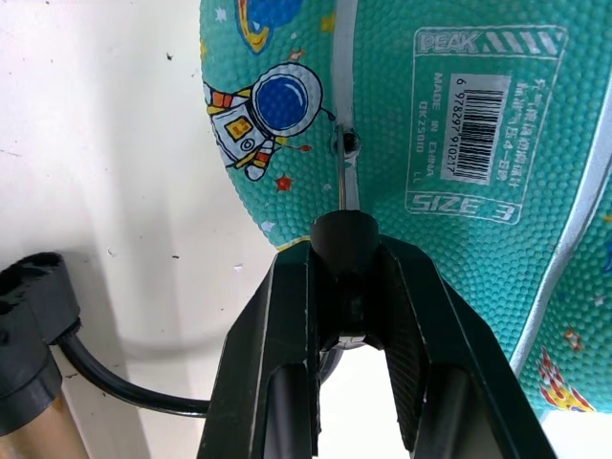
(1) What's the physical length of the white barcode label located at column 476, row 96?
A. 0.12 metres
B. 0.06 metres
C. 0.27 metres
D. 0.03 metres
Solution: D
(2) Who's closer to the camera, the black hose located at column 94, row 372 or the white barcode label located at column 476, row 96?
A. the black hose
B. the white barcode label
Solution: B
